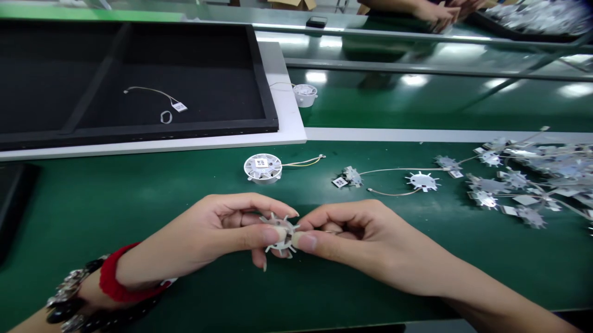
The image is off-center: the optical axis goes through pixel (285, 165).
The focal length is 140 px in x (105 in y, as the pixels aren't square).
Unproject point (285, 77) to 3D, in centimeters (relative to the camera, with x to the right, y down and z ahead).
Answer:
(0.1, -24.7, 30.4)

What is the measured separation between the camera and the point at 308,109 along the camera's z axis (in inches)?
67.10

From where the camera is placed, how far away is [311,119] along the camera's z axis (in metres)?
1.596

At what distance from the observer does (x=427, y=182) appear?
217 mm

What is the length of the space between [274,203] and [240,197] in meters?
0.031

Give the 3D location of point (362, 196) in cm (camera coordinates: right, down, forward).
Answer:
(11.6, 6.2, 21.5)

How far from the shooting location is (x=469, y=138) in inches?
11.31

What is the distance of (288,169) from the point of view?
227 millimetres

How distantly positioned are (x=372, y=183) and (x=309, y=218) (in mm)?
160

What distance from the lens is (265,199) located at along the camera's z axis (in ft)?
0.402

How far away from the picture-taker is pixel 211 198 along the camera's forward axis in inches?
4.90

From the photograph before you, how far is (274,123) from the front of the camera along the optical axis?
8.74 inches

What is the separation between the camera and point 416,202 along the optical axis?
0.214m

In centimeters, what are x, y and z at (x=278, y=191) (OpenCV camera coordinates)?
(-0.9, 5.0, 21.0)
